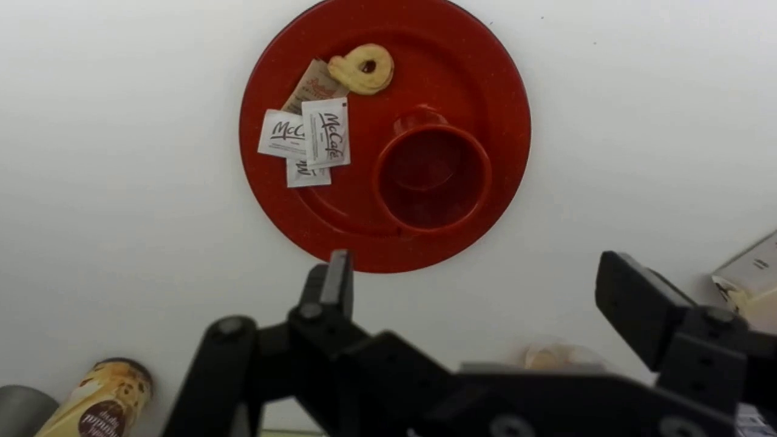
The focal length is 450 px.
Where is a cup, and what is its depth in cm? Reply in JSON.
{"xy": [433, 165], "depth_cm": 41.9}
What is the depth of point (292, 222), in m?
0.434
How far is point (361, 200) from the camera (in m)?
0.437
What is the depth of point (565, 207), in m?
0.444
